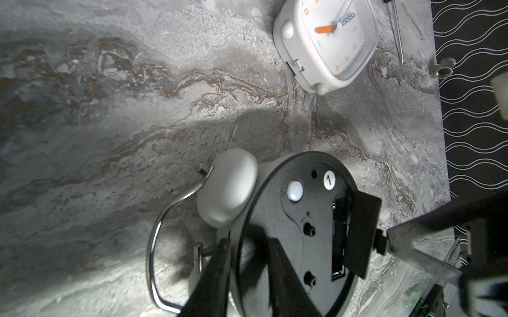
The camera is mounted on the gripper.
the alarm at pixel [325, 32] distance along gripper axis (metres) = 0.117
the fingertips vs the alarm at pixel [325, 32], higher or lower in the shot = lower
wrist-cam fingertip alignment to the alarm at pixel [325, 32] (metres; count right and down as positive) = 0.065, -0.104
